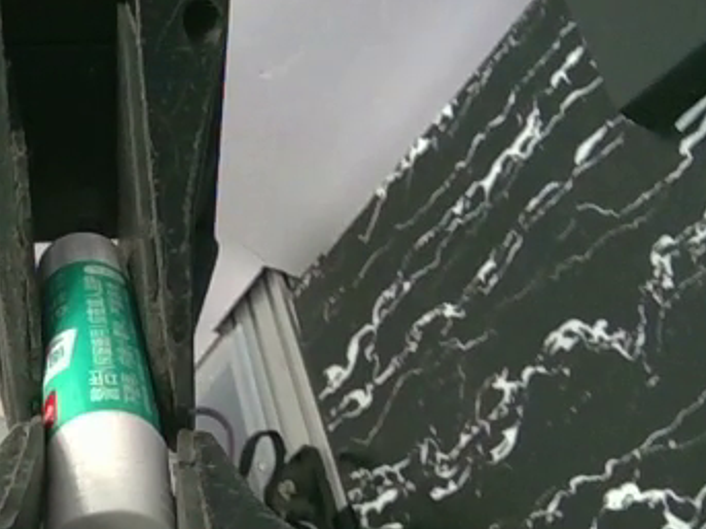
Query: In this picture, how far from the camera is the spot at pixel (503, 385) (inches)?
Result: 23.4in
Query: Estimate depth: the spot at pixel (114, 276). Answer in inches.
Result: 6.6in
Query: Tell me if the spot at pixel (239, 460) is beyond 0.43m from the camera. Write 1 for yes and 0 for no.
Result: 1
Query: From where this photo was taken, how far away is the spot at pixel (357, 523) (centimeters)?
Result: 65.4cm
